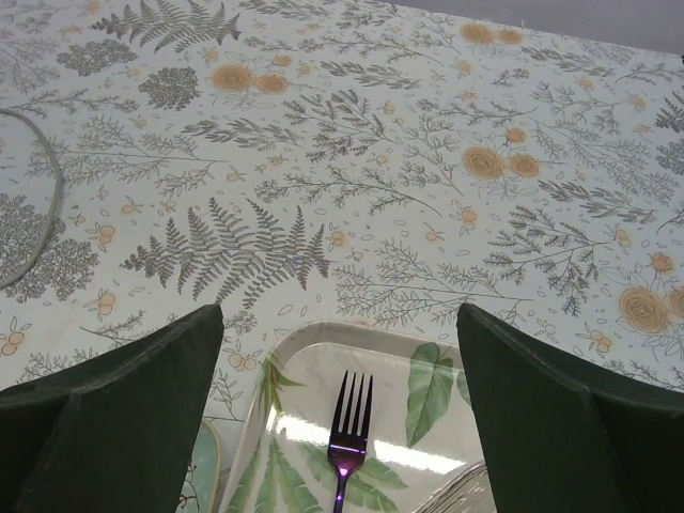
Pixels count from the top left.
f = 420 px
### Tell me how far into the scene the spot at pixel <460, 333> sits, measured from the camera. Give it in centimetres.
~15 centimetres

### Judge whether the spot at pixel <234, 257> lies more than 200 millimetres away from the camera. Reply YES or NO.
YES

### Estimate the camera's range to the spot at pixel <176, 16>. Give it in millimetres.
~464 millimetres

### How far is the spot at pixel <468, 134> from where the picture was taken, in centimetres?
~41 centimetres

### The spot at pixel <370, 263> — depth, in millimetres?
~335 millimetres

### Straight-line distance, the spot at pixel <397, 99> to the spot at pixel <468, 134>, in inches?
~3 inches

